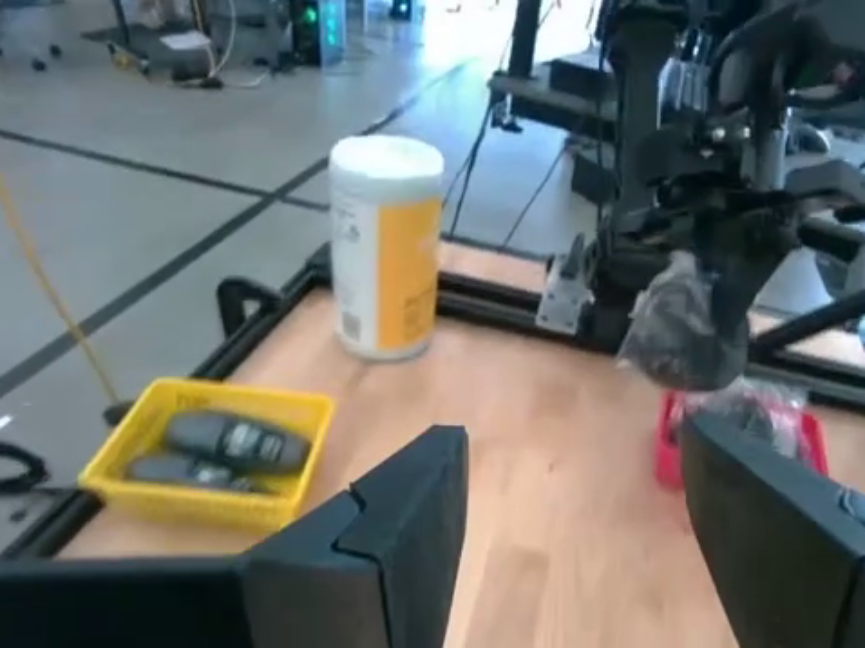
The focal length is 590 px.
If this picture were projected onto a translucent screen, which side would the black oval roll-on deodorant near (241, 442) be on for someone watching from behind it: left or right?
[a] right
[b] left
a
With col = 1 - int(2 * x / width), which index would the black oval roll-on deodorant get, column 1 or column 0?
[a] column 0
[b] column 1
b
